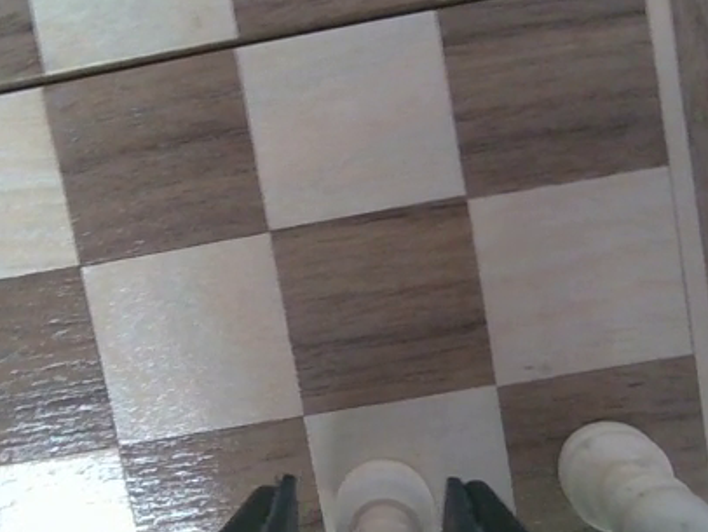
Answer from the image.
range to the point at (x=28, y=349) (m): 0.108
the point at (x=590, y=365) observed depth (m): 0.105
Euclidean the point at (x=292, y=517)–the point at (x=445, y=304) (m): 0.039
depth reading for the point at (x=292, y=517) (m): 0.088
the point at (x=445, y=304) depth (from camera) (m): 0.105
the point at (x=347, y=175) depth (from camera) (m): 0.105
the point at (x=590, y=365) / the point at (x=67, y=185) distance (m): 0.086
